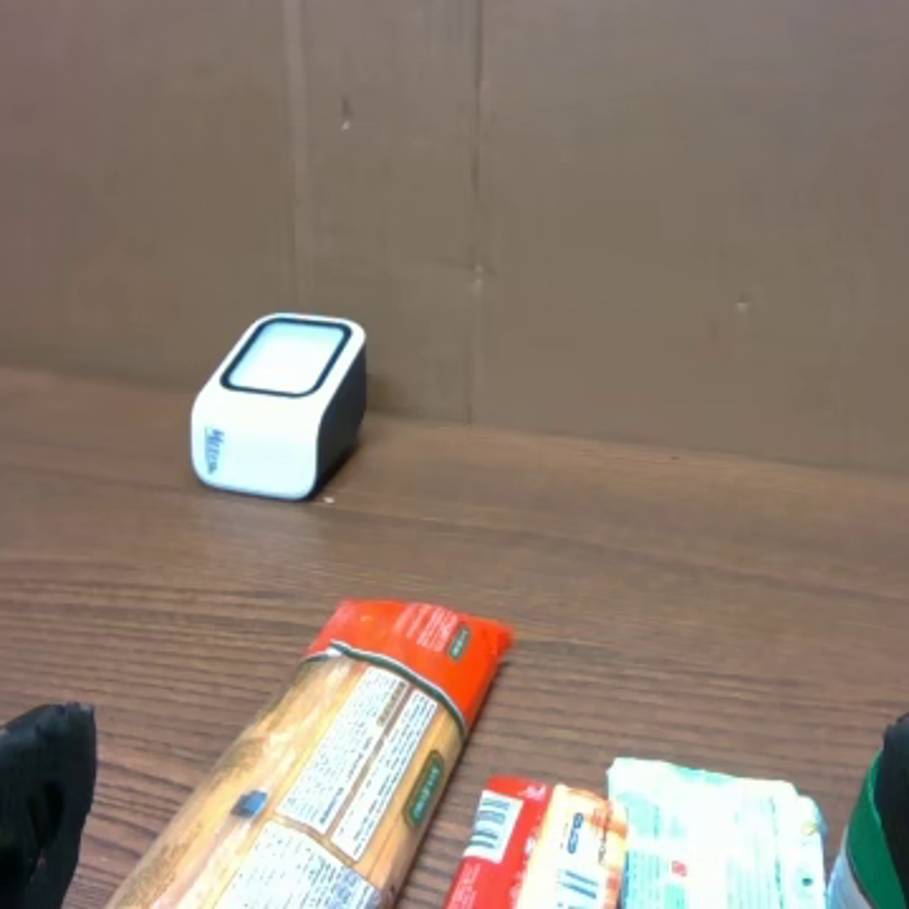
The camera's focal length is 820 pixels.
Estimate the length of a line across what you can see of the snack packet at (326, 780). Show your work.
Actual size: about 7.6 cm
Opposite edges: (253, 723), (414, 849)
Size in pixels = sqrt((414 - 253)^2 + (849 - 723)^2) = 204 px
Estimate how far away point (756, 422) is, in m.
0.597
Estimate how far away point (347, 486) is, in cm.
55.5
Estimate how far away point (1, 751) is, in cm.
7.9
